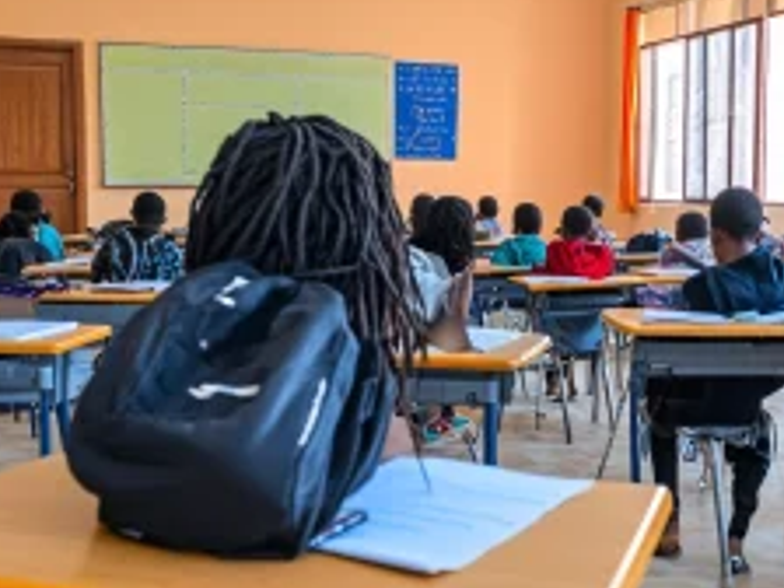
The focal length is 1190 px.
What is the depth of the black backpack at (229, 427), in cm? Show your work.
Opposite edges: (74, 407), (395, 404)
Actual size ≈ 25.8 cm
Size in the image = √((395 − 74)² + (407 − 404)²) = 321 px
Depth = focal length × actual size ÷ size in the image = 1190 × 25.8 ÷ 321 = 95.6 cm
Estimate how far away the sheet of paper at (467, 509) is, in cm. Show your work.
Opposite edges: (312, 545), (590, 481)
Actual size ≈ 26.4 cm
Size in the image = √((590 − 312)² + (545 − 481)²) = 285 px
Depth = focal length × actual size ÷ size in the image = 1190 × 26.4 ÷ 285 = 110.2 cm
